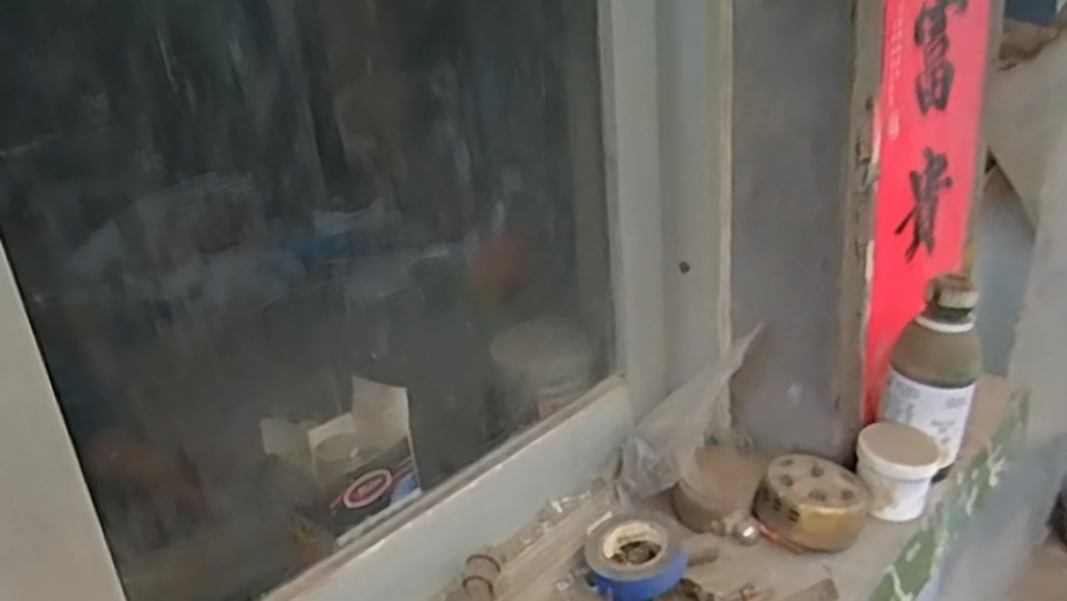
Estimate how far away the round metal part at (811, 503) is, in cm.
63.2
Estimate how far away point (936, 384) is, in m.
0.631
